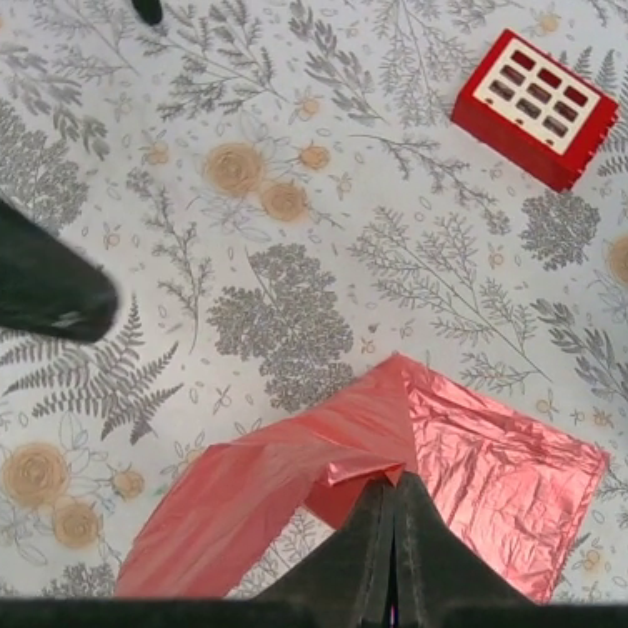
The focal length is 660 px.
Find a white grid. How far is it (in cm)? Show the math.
Pixel: (532, 92)
Endpoints: (493, 65), (581, 124)
Size in the image = √((581 - 493)² + (124 - 65)²) = 106 px
Physical size ≈ 7.3 cm
Distance = focal length · physical size / size in the image = 660 · 7.3 / 106 = 45.5 cm
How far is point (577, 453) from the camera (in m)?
0.45
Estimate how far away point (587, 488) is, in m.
0.44
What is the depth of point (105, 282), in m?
0.09
